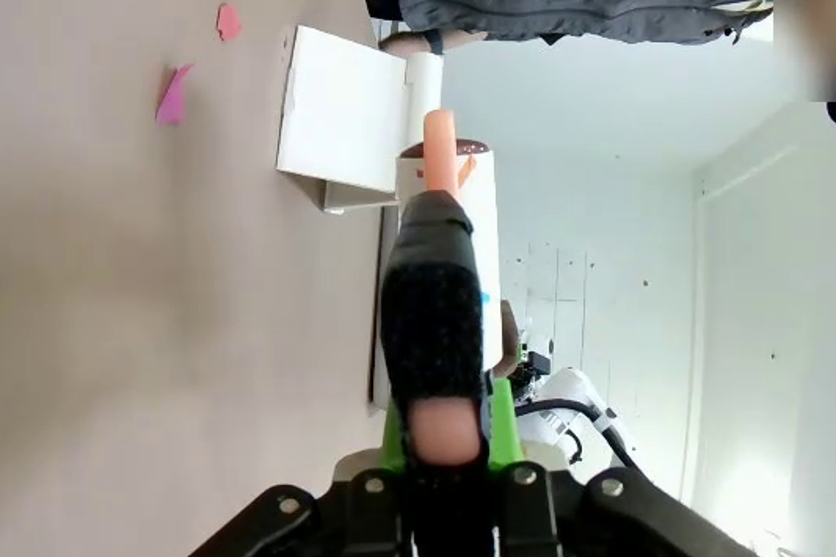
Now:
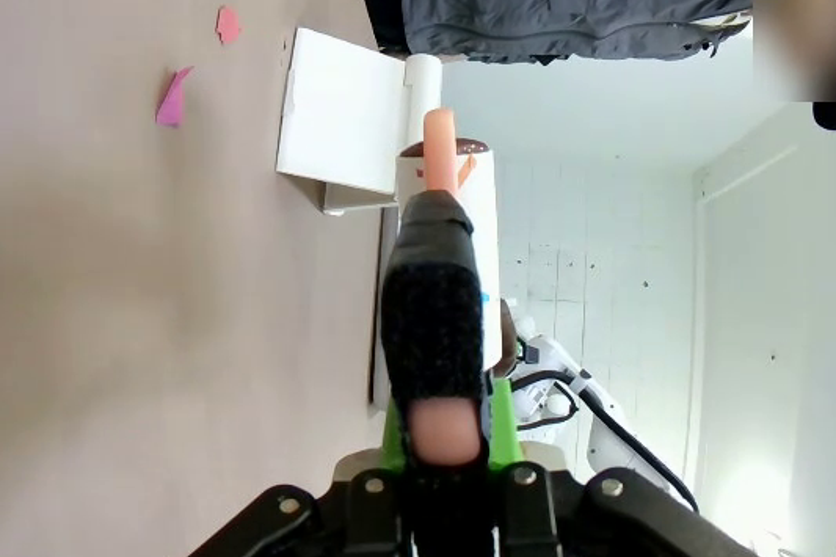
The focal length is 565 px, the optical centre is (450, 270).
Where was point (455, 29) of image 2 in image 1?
[453, 3]
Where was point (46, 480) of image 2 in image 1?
[37, 471]
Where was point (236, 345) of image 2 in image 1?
[231, 329]
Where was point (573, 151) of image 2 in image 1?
[574, 131]
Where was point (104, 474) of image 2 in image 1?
[96, 462]
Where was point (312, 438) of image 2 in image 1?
[310, 420]
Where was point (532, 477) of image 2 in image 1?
on the gripper
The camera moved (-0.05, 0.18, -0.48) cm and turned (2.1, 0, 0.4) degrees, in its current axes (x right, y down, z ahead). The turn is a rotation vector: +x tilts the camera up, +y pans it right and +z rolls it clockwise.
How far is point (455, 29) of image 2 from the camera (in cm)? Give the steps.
Same point in image 1: (453, 3)
Lens distortion: too large to triangulate
Depth ≈ 68.7 cm
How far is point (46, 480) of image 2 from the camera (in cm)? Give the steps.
Same point in image 1: (37, 471)
Lens distortion: too large to triangulate
Depth ≈ 13.5 cm
